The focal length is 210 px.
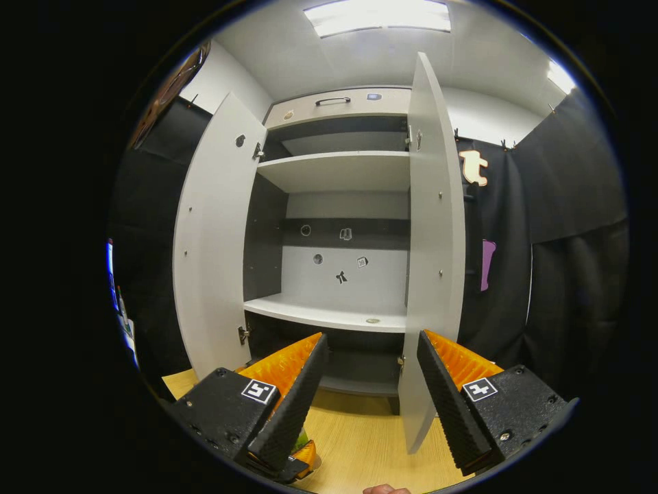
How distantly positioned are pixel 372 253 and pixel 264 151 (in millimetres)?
545

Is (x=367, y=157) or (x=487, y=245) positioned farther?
(x=487, y=245)

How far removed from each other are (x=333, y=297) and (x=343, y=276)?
98 millimetres

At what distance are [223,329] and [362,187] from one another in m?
0.65

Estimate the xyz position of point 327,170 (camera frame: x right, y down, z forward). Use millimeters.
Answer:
(-12, -250, 561)

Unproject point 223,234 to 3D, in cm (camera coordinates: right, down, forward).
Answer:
(-27.5, -4.2, 47.8)

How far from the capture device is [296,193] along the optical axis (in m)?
0.80

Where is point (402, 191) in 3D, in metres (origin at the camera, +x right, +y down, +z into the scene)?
(0.243, -0.223, 0.658)

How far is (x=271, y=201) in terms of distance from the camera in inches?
27.23

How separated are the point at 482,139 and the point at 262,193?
3.907ft

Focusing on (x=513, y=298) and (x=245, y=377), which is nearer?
(x=245, y=377)

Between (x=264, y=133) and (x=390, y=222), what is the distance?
567 millimetres

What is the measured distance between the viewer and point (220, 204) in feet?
1.48

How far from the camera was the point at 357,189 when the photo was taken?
70.2cm

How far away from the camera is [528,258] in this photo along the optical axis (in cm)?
67.6

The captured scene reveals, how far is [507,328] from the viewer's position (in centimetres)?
69.1

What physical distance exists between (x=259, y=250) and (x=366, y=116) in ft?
1.81

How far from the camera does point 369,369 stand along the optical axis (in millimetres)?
494

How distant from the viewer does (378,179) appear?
1.930 feet

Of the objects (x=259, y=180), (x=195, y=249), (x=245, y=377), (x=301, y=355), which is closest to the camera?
(x=245, y=377)

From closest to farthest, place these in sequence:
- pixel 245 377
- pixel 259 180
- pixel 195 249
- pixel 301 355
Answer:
1. pixel 245 377
2. pixel 301 355
3. pixel 195 249
4. pixel 259 180

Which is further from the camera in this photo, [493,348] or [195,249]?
[493,348]

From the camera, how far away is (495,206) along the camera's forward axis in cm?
74.3
